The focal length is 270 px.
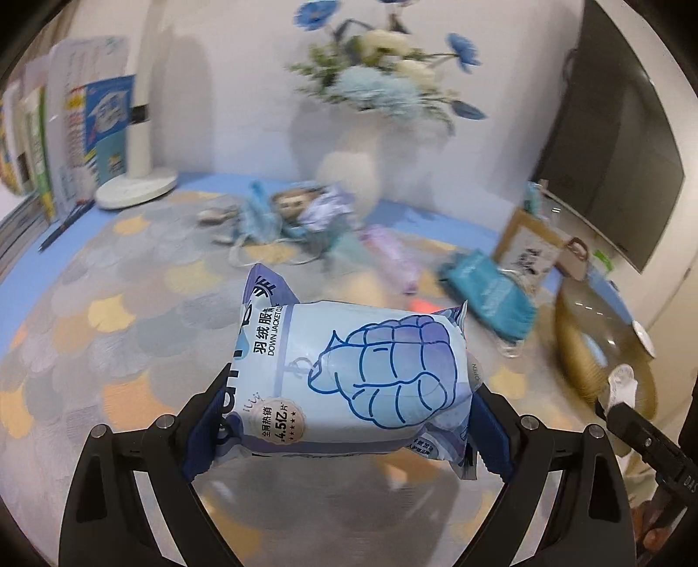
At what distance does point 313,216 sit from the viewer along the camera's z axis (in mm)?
265

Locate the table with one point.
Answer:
[109, 340]

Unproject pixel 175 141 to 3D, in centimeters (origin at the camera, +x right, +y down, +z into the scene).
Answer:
(-32.4, -28.4, 37.5)

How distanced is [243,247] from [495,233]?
57.2cm

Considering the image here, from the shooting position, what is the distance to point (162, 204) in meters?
0.31

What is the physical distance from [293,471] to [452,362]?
0.12 metres

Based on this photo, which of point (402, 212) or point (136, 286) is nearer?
point (136, 286)

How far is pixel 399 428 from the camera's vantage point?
0.254 ft

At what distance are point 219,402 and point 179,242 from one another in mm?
245

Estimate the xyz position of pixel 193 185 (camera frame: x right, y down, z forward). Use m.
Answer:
(-0.262, -0.182, 0.382)

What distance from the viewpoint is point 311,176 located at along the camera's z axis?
471mm

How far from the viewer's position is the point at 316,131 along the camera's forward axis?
41.2 cm

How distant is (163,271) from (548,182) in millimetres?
634

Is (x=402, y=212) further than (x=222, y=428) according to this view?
Yes

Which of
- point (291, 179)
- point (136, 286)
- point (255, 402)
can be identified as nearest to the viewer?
point (255, 402)

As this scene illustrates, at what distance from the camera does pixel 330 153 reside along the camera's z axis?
320 millimetres

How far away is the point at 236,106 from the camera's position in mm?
358

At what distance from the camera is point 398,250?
294mm
